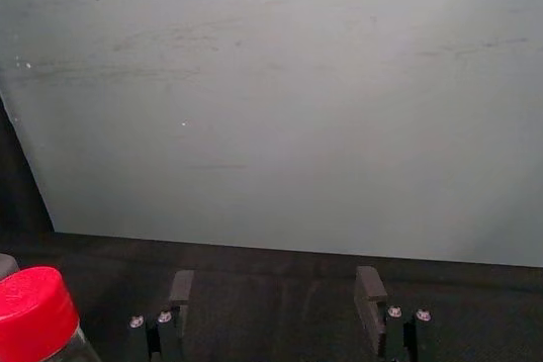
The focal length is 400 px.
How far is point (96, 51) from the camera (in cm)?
74.4
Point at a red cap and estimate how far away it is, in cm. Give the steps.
Position in the image: (27, 315)
Opposite edges: (8, 277), (44, 358)
Size in the image = sqrt((44 - 8)**2 + (358 - 277)**2) = 89 px
True size ~ 3.3 cm
Depth = focal length * true size / size in the image = 400 * 3.3 / 89 = 14.8 cm
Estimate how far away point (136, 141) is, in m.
0.80
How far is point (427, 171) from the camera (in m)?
0.66
